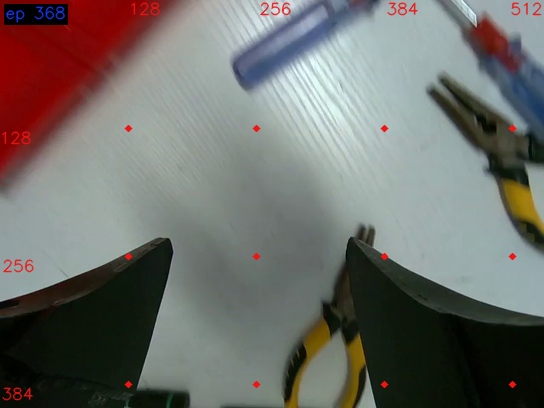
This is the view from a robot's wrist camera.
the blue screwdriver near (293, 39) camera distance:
20.0 cm.
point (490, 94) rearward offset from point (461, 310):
14.5 cm.
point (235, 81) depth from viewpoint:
22.0 cm.
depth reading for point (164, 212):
24.4 cm.
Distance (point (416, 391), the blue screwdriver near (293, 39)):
19.1 cm.
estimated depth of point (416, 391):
8.0 cm.
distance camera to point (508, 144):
21.7 cm.
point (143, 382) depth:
28.1 cm.
